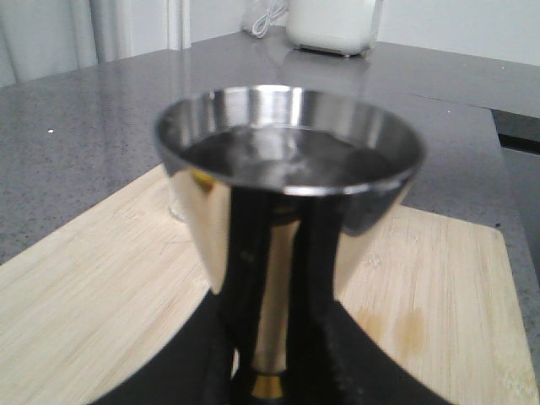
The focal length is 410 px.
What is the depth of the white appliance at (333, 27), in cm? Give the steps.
True span ≈ 21.3 cm
Edges: (286, 27), (377, 27)
Apparent span = 377 - 286 = 91 px
Distance from the camera = focal length × true span / apparent span = 410 × 21.3 / 91 = 96.0 cm
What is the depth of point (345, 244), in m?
0.068
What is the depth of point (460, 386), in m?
0.195
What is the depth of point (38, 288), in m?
0.219
